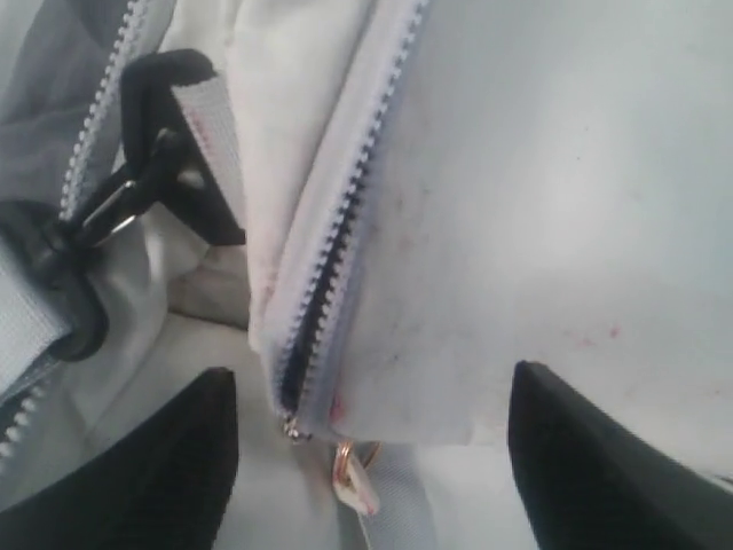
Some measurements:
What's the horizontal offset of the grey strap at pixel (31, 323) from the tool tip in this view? Approximately 80 millimeters left.
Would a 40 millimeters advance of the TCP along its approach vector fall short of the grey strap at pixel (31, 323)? No
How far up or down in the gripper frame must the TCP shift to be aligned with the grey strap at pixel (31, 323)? Target offset 8 millimeters up.
